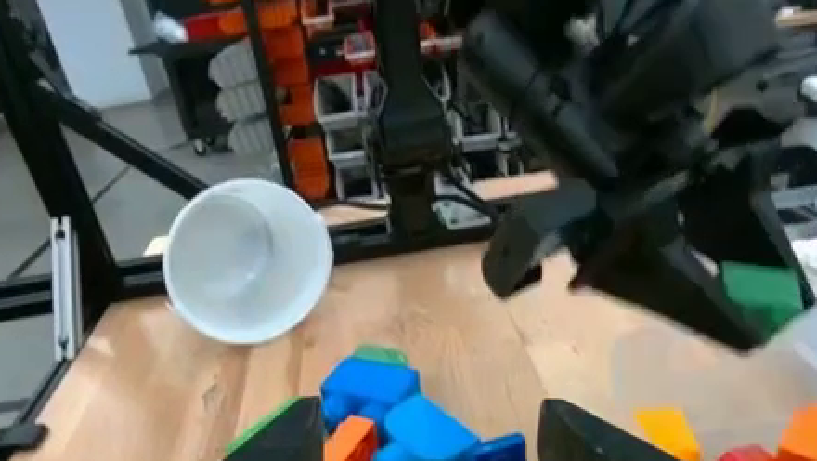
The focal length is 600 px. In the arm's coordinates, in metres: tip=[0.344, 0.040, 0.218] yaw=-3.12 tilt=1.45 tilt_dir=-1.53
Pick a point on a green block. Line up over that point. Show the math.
Green block: pixel (764, 289)
Going straight down, the gripper lands: below the picture
Offset right in the picture ≈ 0.139 m
Offset up in the picture ≈ 0.138 m
Picture right, in the arm's axes = (cos(yaw), sin(yaw)) = (cos(-3.12), sin(-3.12)) = (-1.000, -0.022)
Picture up, in the arm's axes = (-sin(yaw), cos(yaw)) = (0.022, -1.000)
Move = offset right · picture right + offset up · picture up = 0.139 · (-1.000, -0.022) + 0.138 · (0.022, -1.000) = (-0.136, -0.141) m
Goal = tip + move = (0.344, 0.040) + (-0.136, -0.141) = (0.208, -0.101) m
Distance to move = √((-0.136)² + (-0.141)²) = 0.196 m
Lined up before the move (within 0.02 m)? 0.196 ≥ 0.02, so no
